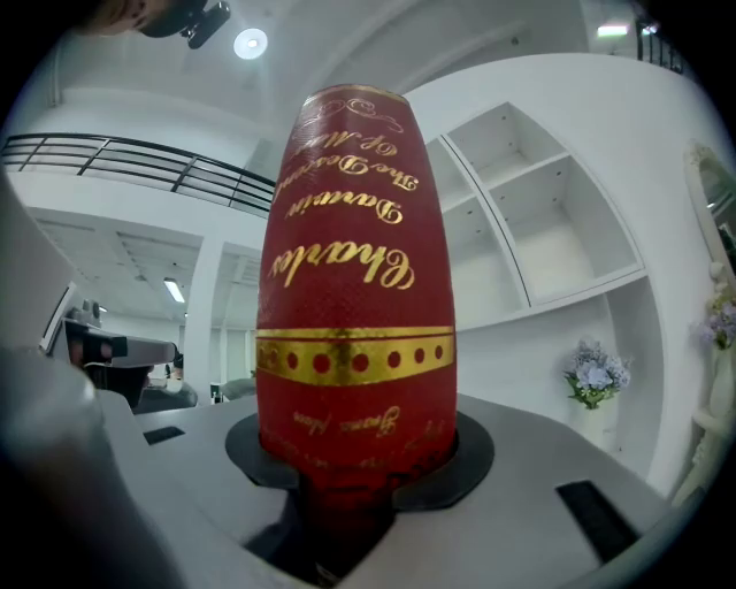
<question>Find the distance between pixel (468, 163) and the camera. (Unit: cm) Just the number.</question>
<answer>39</answer>
<question>I need to know: is pixel (363, 254) over 6.9cm from the camera? (yes/no)</question>
<answer>No</answer>
<question>For this image, is pixel (513, 396) less than 20cm away from the camera? (yes/no)</question>
<answer>No</answer>
<question>How far is pixel (496, 318) from where the picture was taken, in cm? Just the number.</question>
<answer>33</answer>
<question>what is distance of pixel (254, 276) to the camera
(Unit: cm) Just the number.</question>
<answer>243</answer>
<question>Which is at a greater distance from the camera, pixel (224, 351) or pixel (259, 227)?</question>
<answer>pixel (224, 351)</answer>
<question>Distance from pixel (363, 254) to pixel (513, 396), in cm? Just the number.</question>
<answer>67</answer>
